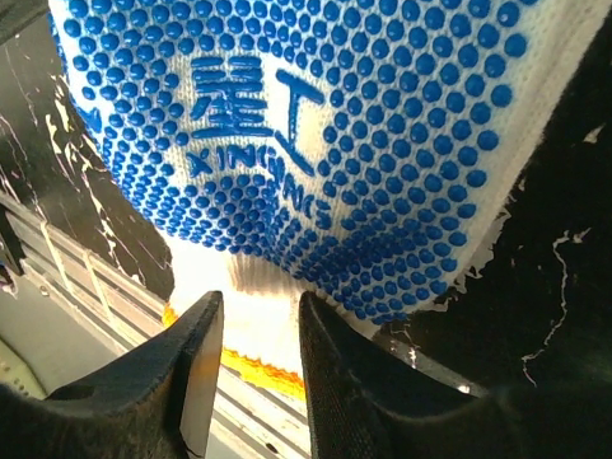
(1) Find the distance between the surface at (x=204, y=321) and the surface at (x=78, y=253). Answer in a sentence.
Solution: The actual distance between the surface at (x=204, y=321) and the surface at (x=78, y=253) is close to 203 mm.
(2) Depth reading at the surface at (x=275, y=310)? Answer in a sentence.
Solution: Looking through the camera, the surface at (x=275, y=310) is about 147 mm away.
(3) Estimate the camera's range to the surface at (x=78, y=253). Answer in a sentence.
Solution: Looking through the camera, the surface at (x=78, y=253) is about 284 mm away.
(4) What's the camera's distance to the surface at (x=536, y=61)? Answer in a sentence.
Solution: Looking through the camera, the surface at (x=536, y=61) is about 69 mm away.
(5) Okay, how far behind the surface at (x=196, y=23) does the surface at (x=229, y=179) sit? Answer in a sentence.
Solution: Relative to the camera, the surface at (x=229, y=179) is deeper than the surface at (x=196, y=23) by 24 mm.
